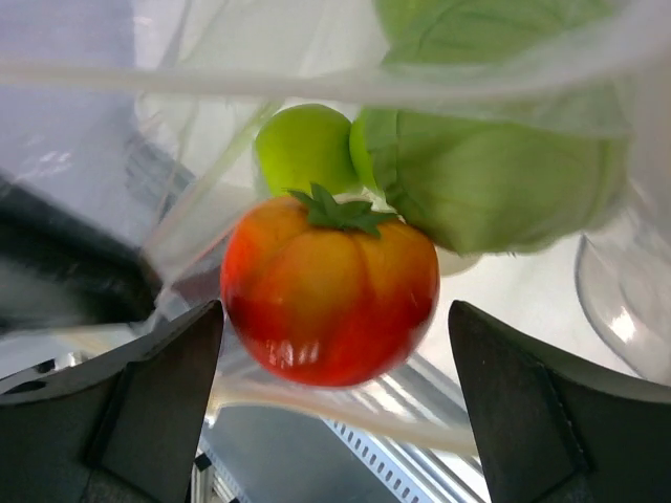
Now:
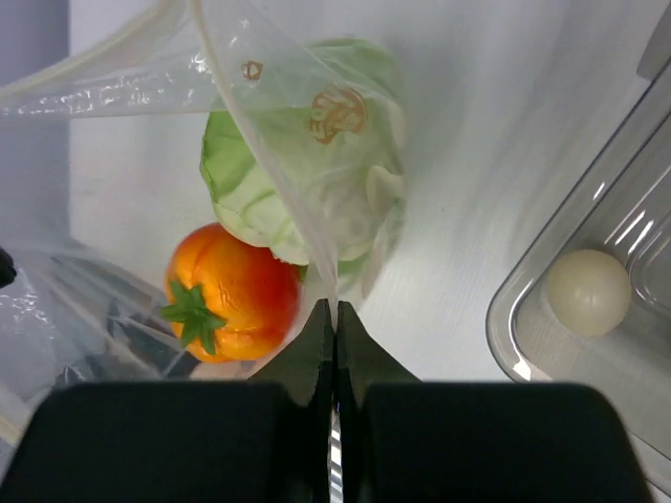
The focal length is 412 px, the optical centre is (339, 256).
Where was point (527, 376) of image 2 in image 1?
[632, 339]
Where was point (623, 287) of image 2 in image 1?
out of view
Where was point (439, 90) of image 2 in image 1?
out of view
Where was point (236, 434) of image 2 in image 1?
on the gripper
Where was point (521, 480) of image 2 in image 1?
on the gripper
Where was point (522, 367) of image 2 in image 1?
[626, 324]
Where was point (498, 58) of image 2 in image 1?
out of view
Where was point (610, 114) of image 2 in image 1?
out of view
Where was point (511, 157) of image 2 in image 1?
out of view
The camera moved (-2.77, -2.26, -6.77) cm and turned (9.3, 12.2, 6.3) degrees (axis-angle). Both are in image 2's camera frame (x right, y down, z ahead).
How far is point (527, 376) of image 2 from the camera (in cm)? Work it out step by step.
In image 1: (632, 339)
Lens distortion: small
With the camera's turn undone = (632, 339) rotated by (-9.3, -12.2, -6.3) degrees = (534, 371)
Parallax in x = 534 - 527 = 7 px, too small to triangulate
Depth ≈ 23.9 cm
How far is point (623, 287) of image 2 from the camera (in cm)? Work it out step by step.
In image 1: out of view, so can't triangulate
Depth ≈ 25.0 cm
